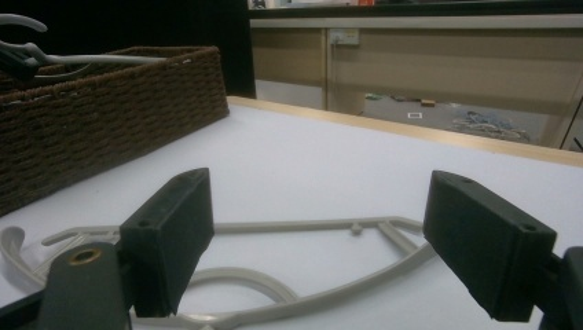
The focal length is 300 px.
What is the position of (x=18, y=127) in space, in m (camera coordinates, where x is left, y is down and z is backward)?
(0.299, -0.041, -0.326)

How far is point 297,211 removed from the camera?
0.31m

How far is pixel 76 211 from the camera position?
0.33 meters

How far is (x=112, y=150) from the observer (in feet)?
1.32

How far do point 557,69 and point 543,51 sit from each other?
0.10 metres

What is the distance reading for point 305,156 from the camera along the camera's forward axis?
40.9 centimetres

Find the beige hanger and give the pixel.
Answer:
(289, 289)

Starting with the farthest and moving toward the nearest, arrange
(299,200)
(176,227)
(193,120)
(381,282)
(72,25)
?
(72,25) → (193,120) → (299,200) → (381,282) → (176,227)

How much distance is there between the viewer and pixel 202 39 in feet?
3.34

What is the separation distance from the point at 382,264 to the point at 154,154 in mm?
355

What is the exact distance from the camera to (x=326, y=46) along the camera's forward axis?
1.43m

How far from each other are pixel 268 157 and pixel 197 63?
208mm

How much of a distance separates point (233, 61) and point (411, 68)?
0.80 m

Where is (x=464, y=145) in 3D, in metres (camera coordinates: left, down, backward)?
(-0.251, -0.029, -0.432)

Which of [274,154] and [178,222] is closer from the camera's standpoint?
[178,222]

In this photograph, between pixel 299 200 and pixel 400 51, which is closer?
pixel 299 200

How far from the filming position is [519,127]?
177.0 cm

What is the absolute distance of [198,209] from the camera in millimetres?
86
